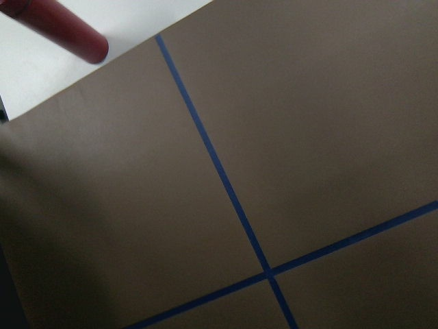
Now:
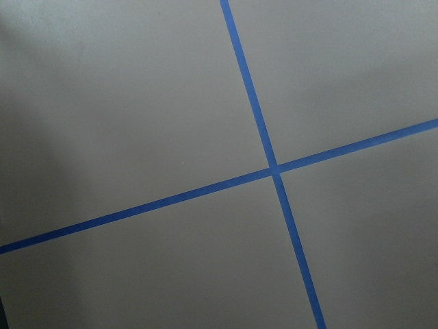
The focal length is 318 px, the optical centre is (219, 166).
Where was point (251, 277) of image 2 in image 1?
out of view
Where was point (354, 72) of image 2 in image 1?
[324, 181]
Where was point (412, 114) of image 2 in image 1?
[382, 212]
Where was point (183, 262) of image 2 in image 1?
out of view
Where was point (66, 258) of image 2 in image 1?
out of view
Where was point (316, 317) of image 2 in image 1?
out of view
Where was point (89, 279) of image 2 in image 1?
out of view
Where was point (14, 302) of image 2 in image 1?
out of view
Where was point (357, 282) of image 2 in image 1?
out of view
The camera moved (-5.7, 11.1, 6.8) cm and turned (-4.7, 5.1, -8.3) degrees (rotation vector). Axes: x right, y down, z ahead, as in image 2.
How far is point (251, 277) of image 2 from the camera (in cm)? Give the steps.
Match in image 1: out of view, so can't triangulate
Depth ≈ 38.3 cm
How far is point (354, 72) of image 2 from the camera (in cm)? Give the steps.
Match in image 1: (324, 181)
Lens distortion: small
Without the rotation = (324, 181) rotated by (4.7, -5.1, 8.3) degrees = (292, 168)
Parallax in y = 168 - 72 = 96 px
Pixels from centre = 168 - 166 = 2 px
Depth = (focal length × move down - pixels from centre × move ahead) / parallax = (318 × 11.1 - 2 × 6.8) / 96 = (3529.8 - 13.6) / 96 = 3516.2 / 96 = 36.6 cm
